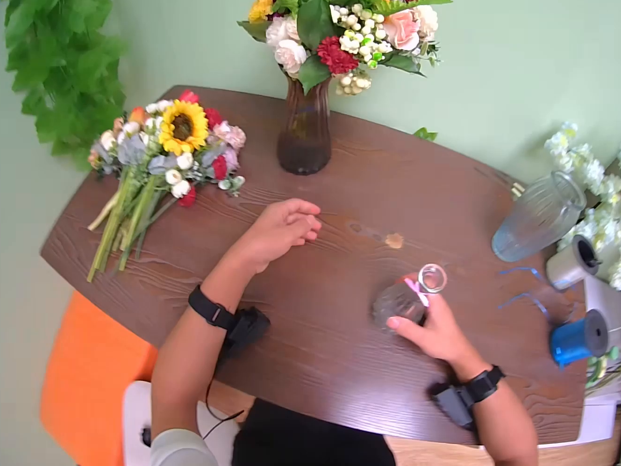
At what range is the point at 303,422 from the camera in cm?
35.9

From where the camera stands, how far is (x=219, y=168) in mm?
463

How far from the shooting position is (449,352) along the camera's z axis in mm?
308

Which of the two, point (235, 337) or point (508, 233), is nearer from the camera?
point (235, 337)

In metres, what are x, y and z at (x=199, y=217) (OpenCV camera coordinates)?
(-0.193, -0.026, 0.470)

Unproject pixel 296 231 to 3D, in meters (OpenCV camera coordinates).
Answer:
(-0.018, -0.002, 0.359)

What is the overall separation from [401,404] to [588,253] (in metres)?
0.452

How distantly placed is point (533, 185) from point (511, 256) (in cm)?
15.4

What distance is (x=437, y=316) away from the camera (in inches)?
12.86

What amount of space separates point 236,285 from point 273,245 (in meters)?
0.067

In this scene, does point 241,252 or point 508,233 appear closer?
point 241,252

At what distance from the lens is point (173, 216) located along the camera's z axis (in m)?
0.466

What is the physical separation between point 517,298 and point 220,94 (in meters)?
0.879

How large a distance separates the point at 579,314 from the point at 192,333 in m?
0.703

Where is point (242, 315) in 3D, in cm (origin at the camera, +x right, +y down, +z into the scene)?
(-8.6, 10.1, 34.0)

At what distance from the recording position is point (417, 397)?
0.335 metres

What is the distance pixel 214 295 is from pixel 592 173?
69.9cm

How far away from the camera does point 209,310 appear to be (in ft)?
1.054

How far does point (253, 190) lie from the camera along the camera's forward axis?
19.83 inches

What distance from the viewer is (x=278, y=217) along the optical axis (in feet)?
1.203
